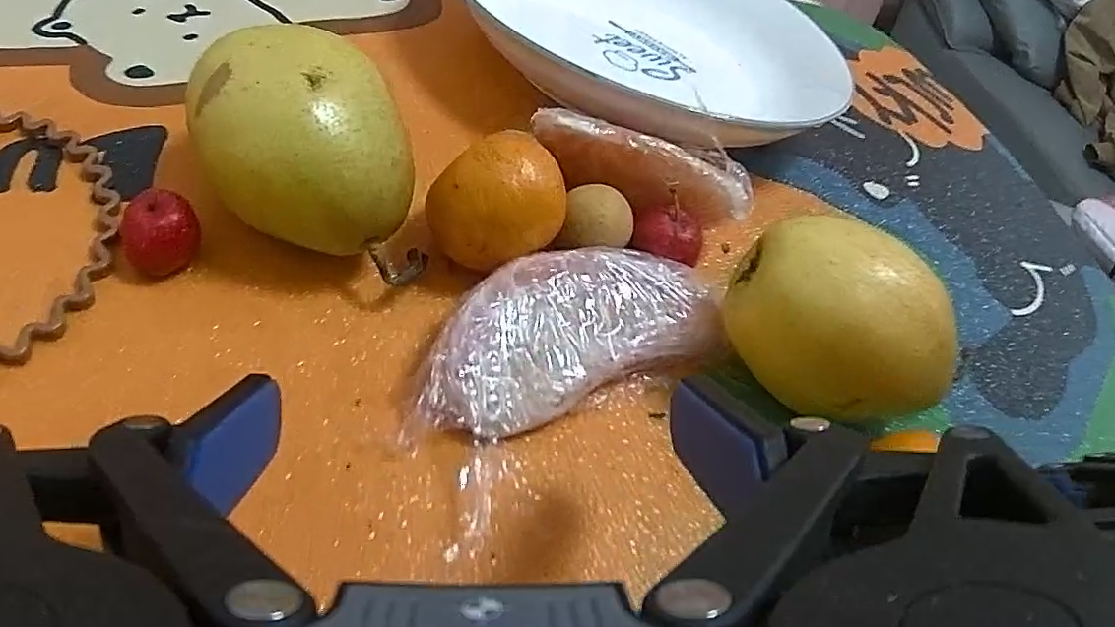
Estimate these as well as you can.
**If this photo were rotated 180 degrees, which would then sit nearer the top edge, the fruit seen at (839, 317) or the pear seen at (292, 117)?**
the fruit

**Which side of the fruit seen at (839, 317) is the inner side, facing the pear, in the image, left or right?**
left

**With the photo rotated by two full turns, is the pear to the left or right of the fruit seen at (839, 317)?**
left

